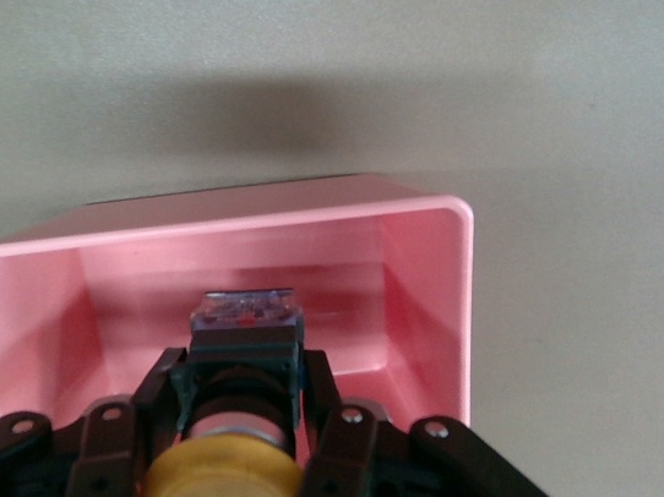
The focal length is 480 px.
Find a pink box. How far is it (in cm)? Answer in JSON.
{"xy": [423, 277], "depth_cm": 16.9}
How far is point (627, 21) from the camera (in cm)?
18.9
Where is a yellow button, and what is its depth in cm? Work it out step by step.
Location: (224, 457)
Edge pixels: (152, 465), (298, 465)
Span in the image = 298 - 152 = 146 px
True span ≈ 3.2 cm
Depth = focal length · true span / span in the image = 480 · 3.2 / 146 = 10.5 cm
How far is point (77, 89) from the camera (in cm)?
18.4
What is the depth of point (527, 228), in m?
0.210
